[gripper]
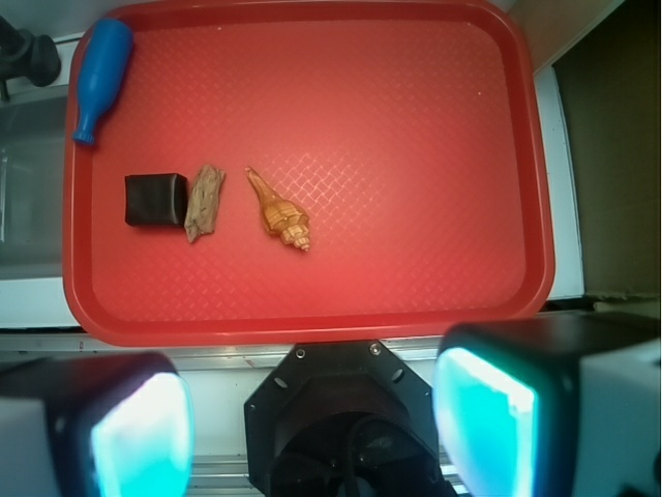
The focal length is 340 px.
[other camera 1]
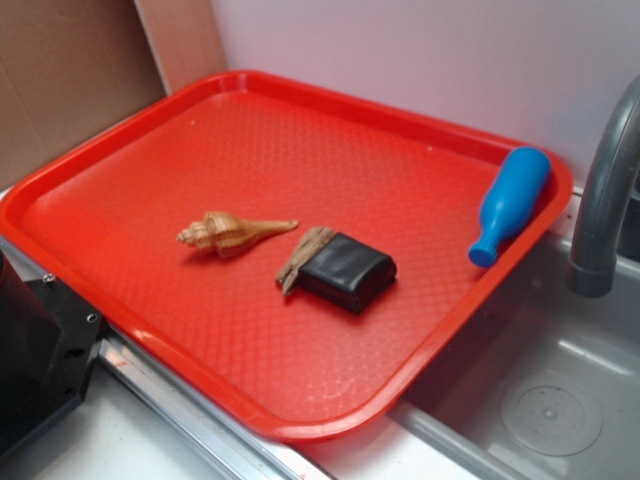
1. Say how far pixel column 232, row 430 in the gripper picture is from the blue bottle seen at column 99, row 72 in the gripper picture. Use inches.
12.7 inches
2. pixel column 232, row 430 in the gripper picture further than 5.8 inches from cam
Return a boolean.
true
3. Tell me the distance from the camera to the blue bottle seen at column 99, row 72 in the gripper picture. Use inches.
10.7 inches
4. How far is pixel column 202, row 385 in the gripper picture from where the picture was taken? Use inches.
11.2 inches
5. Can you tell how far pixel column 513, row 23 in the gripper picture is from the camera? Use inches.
11.6 inches
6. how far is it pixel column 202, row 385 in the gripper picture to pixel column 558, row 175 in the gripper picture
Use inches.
14.7 inches
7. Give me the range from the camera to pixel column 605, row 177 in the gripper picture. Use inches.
10.7 inches
